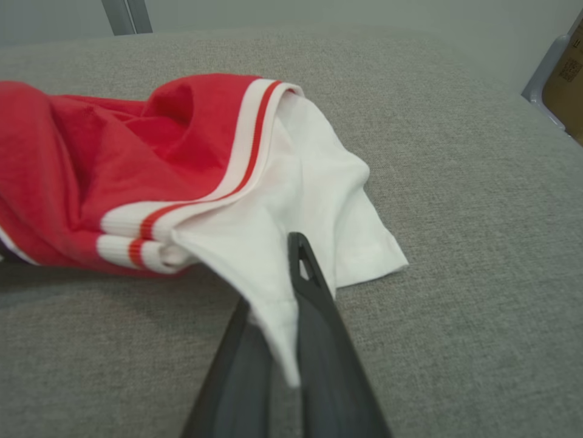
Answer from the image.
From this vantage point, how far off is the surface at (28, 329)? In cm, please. 10.4 cm.
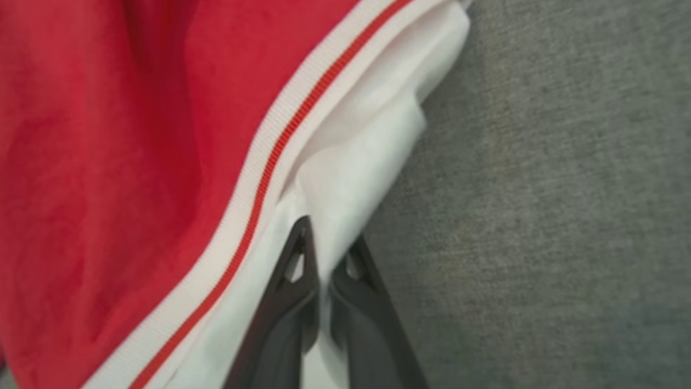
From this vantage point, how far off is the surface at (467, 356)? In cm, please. 10.0 cm.
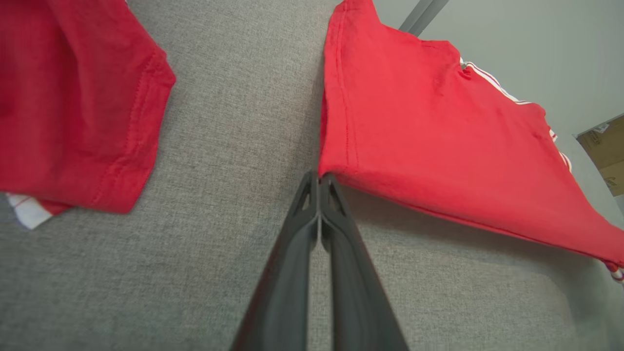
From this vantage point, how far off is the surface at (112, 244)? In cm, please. 10.1 cm.
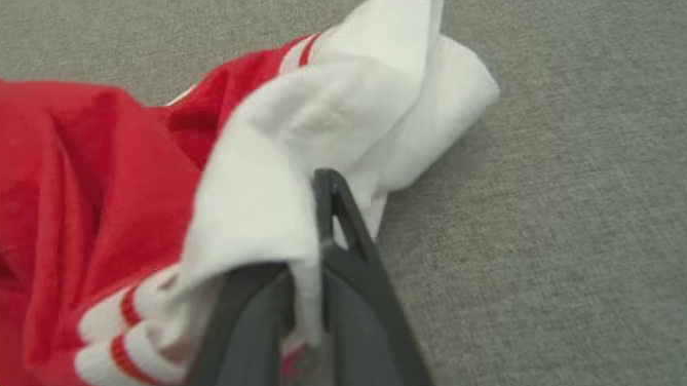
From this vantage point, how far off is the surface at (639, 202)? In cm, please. 15.2 cm.
